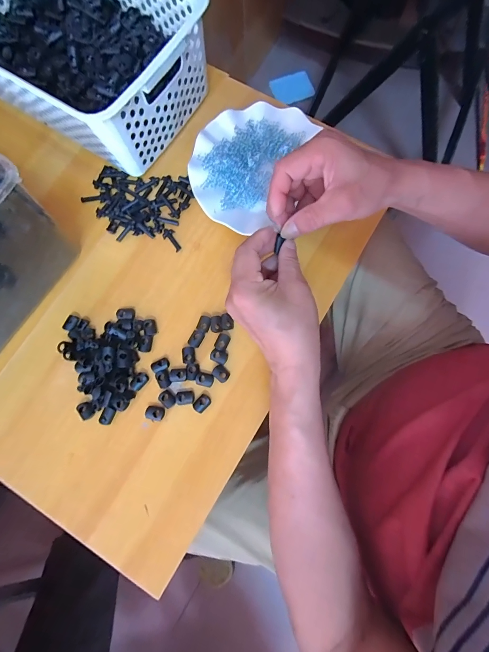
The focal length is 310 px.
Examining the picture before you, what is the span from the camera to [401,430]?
0.286 meters

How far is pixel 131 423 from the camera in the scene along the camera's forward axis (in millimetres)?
365

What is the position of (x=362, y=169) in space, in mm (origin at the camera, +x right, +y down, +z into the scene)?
(101, -133, 251)

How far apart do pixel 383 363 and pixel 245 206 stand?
278 mm

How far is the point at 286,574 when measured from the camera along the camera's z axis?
247 mm

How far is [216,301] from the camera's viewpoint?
1.256ft

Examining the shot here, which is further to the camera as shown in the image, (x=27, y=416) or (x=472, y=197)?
(x=27, y=416)

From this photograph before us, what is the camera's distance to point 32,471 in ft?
1.183

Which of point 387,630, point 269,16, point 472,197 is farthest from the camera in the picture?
point 269,16

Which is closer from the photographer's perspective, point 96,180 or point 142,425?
point 142,425

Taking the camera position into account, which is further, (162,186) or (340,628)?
(162,186)

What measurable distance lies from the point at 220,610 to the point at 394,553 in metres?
1.220

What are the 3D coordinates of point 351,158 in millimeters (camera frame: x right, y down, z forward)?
(90, -141, 249)

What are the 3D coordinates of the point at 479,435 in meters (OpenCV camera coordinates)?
(0.188, 0.087, 0.234)

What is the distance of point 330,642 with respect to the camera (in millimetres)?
224

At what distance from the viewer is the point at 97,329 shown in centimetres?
38.7

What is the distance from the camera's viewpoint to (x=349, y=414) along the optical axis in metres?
0.384

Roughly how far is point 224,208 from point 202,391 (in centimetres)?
22.8

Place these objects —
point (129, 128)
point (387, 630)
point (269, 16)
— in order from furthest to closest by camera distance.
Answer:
1. point (269, 16)
2. point (129, 128)
3. point (387, 630)

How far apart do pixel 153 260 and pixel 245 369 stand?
184 millimetres

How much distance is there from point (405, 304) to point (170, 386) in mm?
327

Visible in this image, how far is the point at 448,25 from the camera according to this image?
878mm

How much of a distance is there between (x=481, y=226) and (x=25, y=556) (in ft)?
4.829
